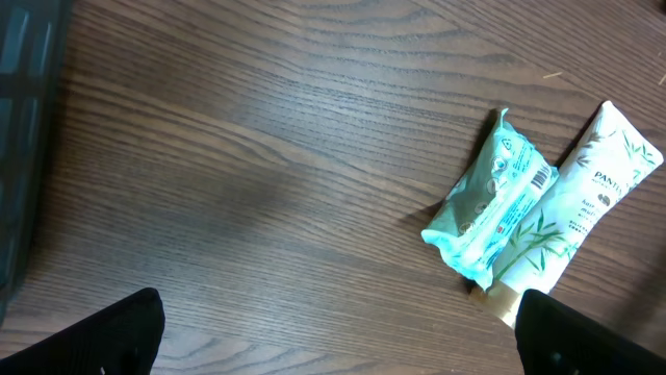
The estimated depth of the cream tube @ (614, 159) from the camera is 28.9cm.
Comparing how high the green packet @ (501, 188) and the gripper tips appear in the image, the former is higher.
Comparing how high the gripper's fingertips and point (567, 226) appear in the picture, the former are lower.
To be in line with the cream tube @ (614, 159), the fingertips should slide 24.3cm right.
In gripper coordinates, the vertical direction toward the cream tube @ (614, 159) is down.
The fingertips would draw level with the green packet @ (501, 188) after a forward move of 16.3cm.
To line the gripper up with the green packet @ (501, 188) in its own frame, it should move 12.9cm right and 4.2cm down.
